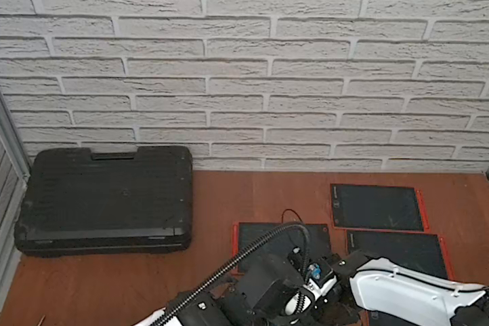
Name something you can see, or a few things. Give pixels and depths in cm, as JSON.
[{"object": "red tablet", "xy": [288, 256], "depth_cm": 81.4}, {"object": "red tablet", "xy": [378, 207], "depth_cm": 116.1}, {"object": "black plastic tool case", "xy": [74, 200], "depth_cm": 106.9}]
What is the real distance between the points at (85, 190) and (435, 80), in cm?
81.3
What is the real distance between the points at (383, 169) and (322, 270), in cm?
69.3
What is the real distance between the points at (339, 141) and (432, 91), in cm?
23.5
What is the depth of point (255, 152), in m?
1.233
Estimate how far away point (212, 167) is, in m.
1.262
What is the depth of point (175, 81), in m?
1.077
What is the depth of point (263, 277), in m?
0.570
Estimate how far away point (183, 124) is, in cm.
116.6
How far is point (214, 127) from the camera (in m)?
1.171
